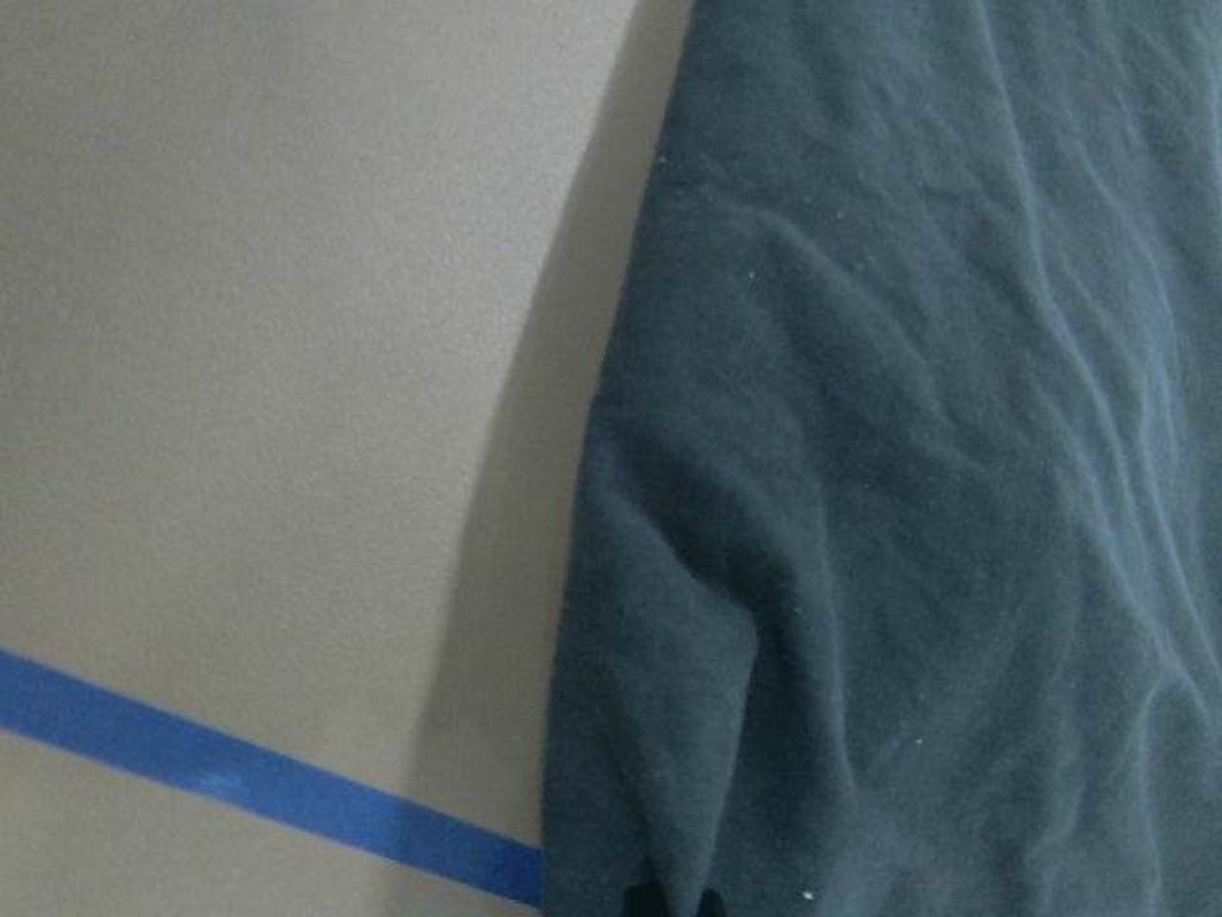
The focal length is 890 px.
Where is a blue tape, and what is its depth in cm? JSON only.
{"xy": [52, 707], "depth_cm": 12.7}
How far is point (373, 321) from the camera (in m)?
0.149
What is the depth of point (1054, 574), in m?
0.215
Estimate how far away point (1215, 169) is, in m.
0.292
